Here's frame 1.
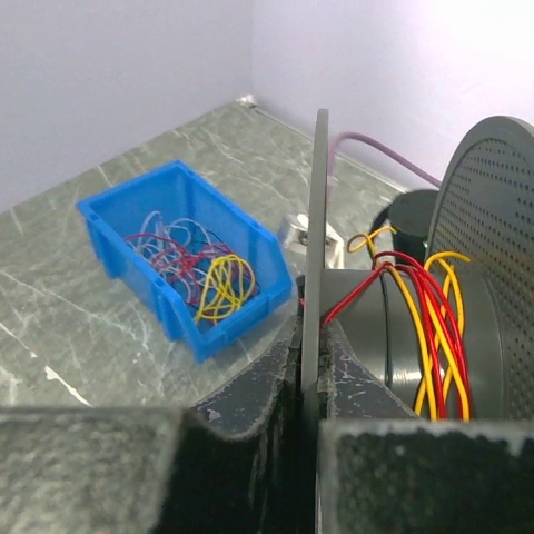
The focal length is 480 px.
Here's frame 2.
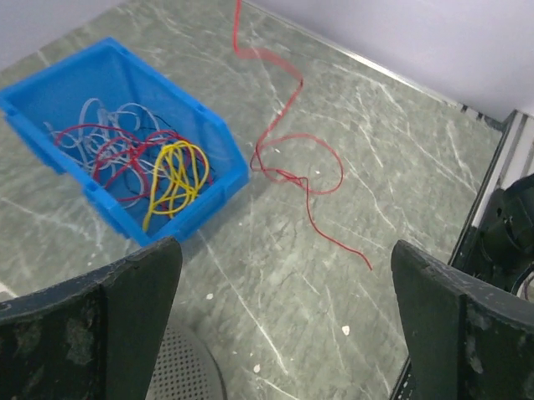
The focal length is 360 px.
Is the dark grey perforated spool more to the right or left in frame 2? left
